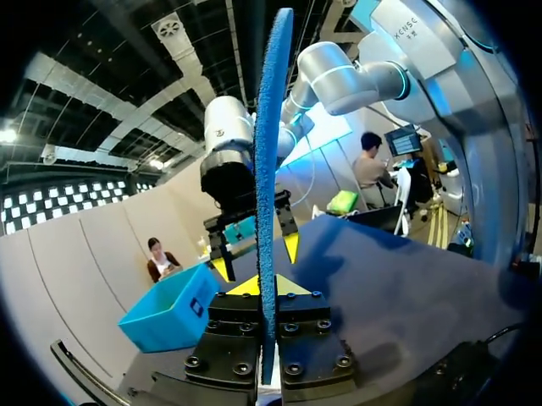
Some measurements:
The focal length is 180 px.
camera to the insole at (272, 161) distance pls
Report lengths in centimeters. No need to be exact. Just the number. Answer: 6
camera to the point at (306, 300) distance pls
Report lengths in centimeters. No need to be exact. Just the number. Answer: 8
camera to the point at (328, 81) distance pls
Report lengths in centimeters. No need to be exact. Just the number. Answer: 29
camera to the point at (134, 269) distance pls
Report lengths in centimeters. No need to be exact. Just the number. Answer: 167
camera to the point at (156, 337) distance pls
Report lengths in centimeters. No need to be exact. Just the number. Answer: 35
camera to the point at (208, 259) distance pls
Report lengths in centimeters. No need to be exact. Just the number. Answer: 177
